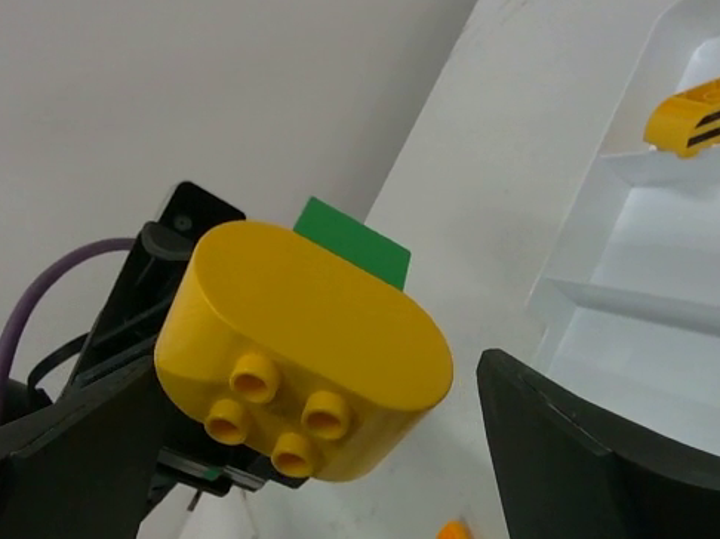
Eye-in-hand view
1. Along the approach direction, how far is the green brick @ (322,224) past the fingertips? (Unit: cm)
~2.7 centimeters
2. how far from the yellow studded plastic brick @ (305,362) are the gripper tips right now
(Unit: cm)
~4.8 centimeters
